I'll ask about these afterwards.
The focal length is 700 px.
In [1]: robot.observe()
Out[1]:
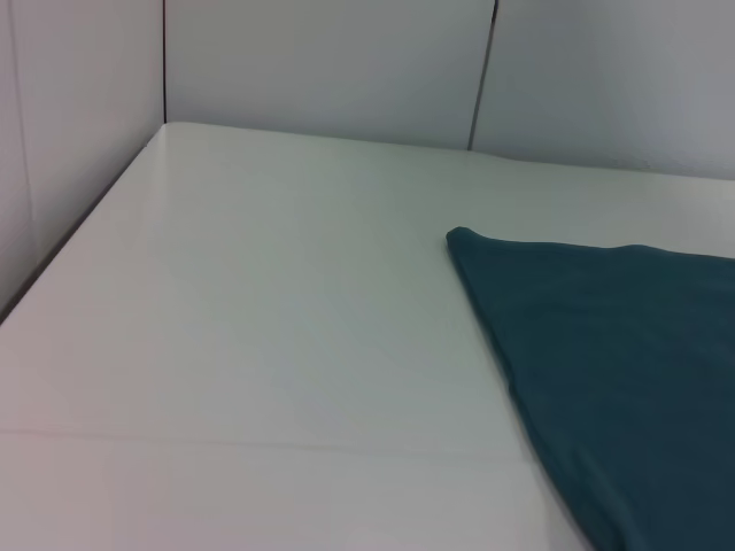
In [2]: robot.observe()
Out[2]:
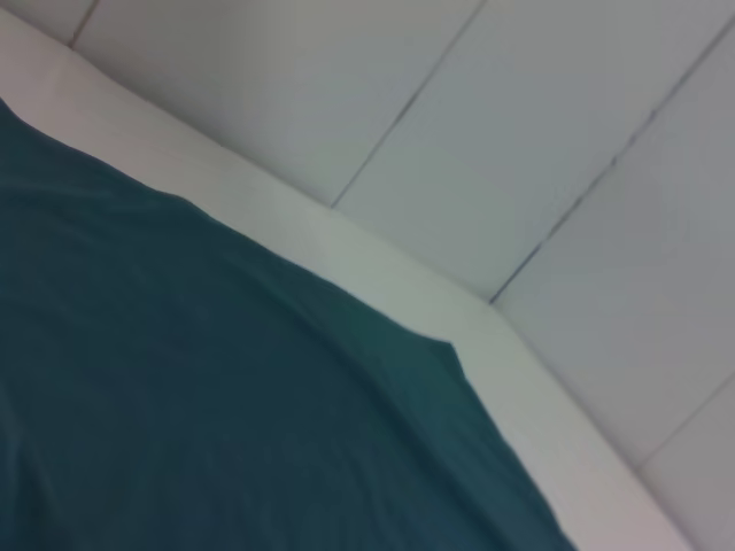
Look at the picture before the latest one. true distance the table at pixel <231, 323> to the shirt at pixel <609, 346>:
10 inches
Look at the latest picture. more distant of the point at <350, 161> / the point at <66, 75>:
the point at <350, 161>
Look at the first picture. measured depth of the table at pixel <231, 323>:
18 inches
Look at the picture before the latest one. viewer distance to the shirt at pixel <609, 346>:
19 inches
